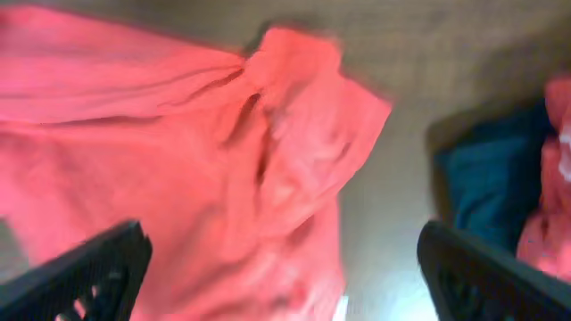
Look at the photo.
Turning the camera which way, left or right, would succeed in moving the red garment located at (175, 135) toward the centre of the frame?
left
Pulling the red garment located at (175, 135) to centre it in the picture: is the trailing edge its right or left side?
left
